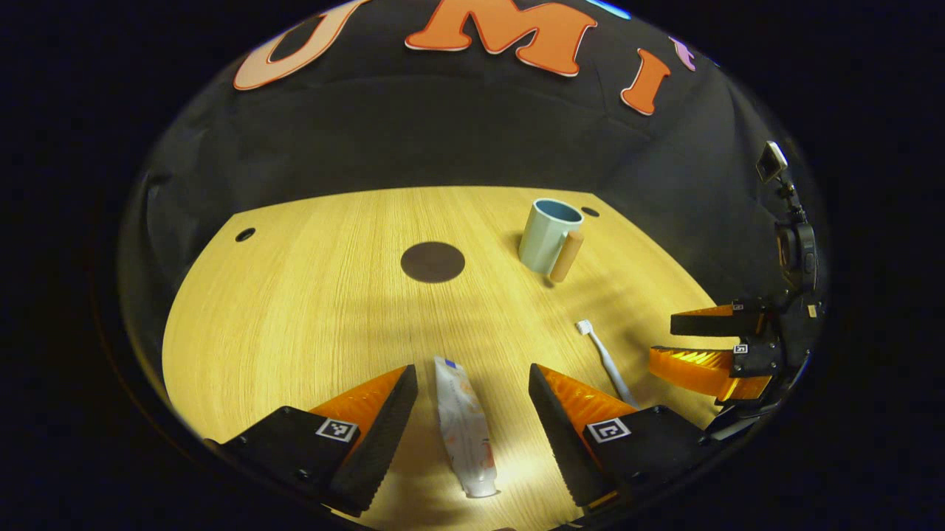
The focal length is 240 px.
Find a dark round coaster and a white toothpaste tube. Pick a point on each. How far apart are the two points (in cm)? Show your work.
Dark round coaster: at (431, 260), depth ≈ 33.2 cm
White toothpaste tube: at (464, 428), depth ≈ 15.4 cm
Difference in the image plane ≈ 17.2 cm
Depth difference = 33.2 - 15.4 = 17.8 cm
Straight-line distance = √(difference in the image plane² + depth difference²) = √(17.2² + 17.8²) = 24.8 cm
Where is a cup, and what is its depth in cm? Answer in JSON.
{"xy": [549, 245], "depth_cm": 31.1}
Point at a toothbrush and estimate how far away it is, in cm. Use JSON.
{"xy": [585, 329], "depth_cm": 26.1}
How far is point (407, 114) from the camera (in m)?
0.34
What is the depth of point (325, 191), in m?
0.44
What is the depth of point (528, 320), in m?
0.27
